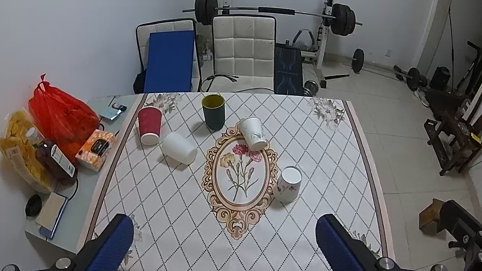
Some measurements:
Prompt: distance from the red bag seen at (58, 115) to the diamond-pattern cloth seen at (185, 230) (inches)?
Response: 23.6 inches

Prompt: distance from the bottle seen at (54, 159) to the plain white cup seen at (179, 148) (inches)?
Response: 16.4 inches

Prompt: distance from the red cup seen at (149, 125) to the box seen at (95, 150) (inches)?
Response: 8.5 inches

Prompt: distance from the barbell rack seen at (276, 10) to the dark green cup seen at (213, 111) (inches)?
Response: 67.1 inches

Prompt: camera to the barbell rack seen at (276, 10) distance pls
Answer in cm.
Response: 181.3 centimetres

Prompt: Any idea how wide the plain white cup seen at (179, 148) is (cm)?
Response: 7.6 centimetres

